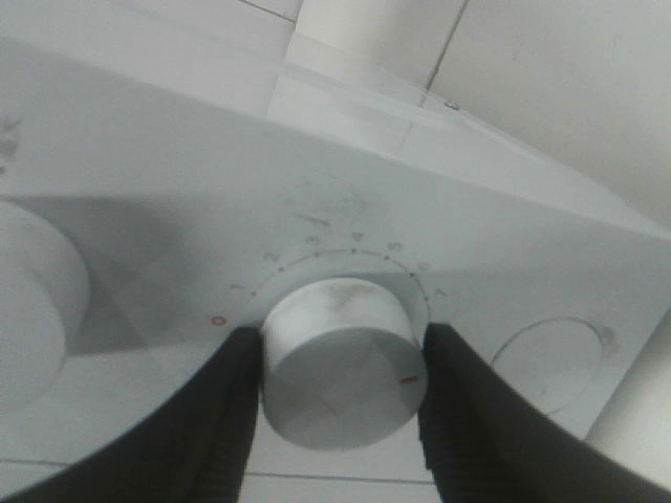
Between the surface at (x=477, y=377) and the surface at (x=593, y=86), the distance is 0.17 m.
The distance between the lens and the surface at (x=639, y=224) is 0.14 m.
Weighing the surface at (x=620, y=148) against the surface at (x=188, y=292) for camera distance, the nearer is the surface at (x=188, y=292).
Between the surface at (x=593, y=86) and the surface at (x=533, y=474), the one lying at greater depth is the surface at (x=593, y=86).
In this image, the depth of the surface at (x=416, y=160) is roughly 0.11 m.
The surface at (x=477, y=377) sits 0.10 m from the camera.
